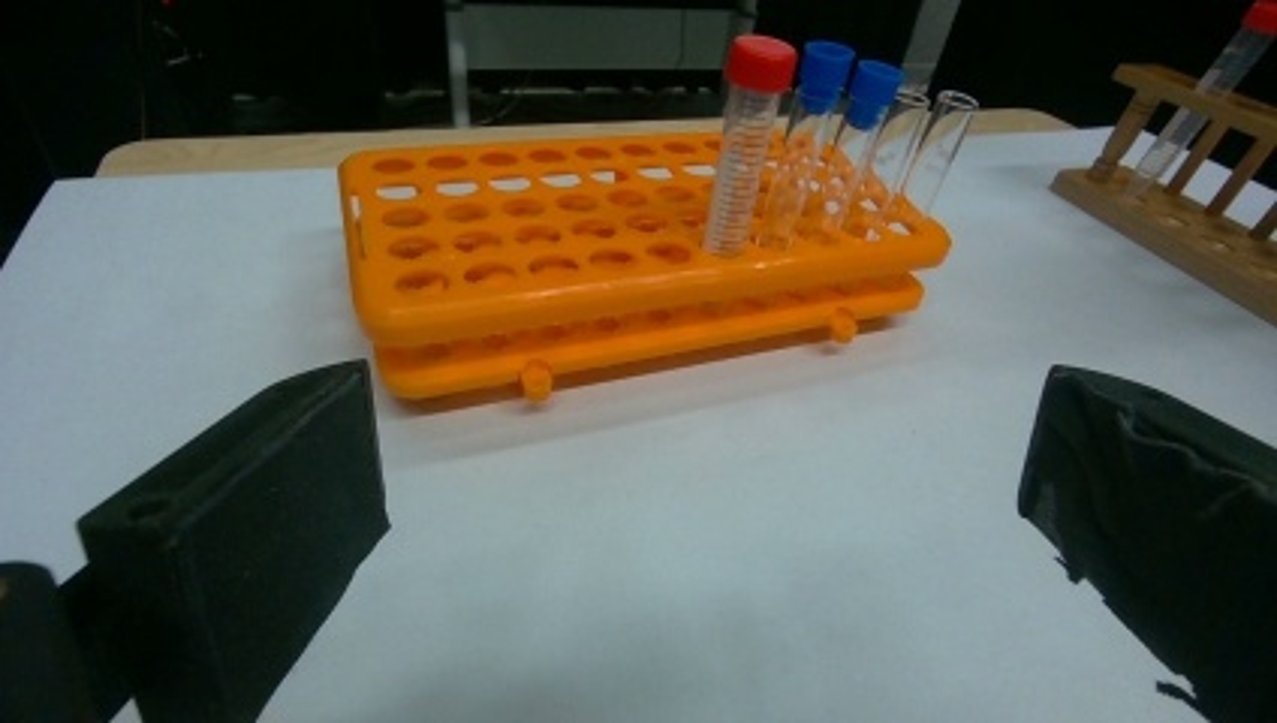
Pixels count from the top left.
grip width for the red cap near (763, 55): 2.1 cm
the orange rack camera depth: 23.0 cm
